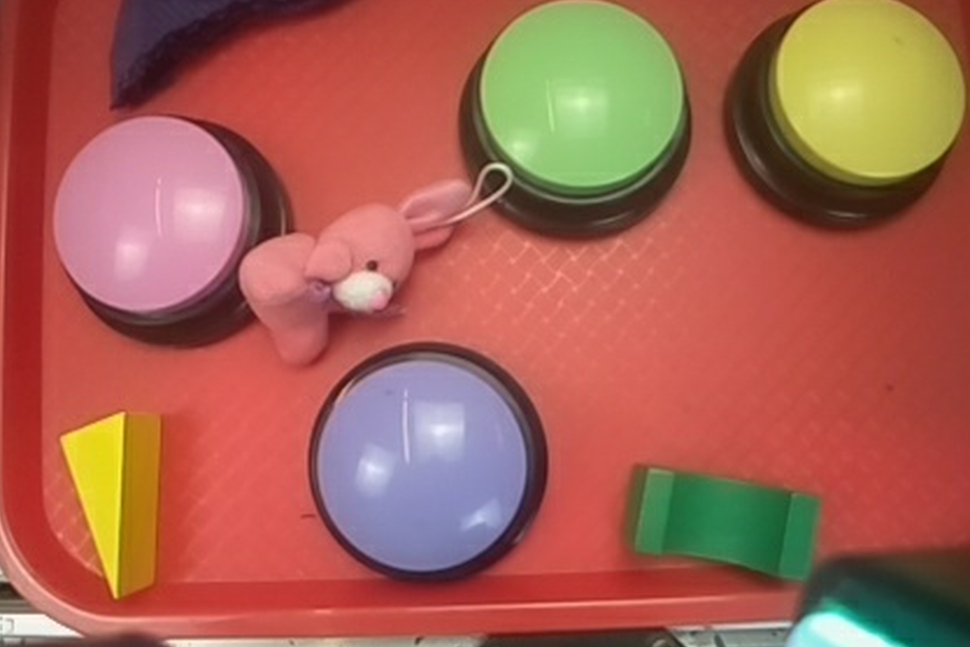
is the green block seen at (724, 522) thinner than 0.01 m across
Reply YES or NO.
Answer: NO
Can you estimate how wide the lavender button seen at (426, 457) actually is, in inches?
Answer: 3.1 in
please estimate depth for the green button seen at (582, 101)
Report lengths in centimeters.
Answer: 26.4 cm
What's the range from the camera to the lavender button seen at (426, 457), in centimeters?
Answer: 25.3 cm
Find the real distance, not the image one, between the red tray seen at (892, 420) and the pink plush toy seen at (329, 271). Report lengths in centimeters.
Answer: 21.7 cm
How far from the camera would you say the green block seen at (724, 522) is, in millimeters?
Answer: 270 mm
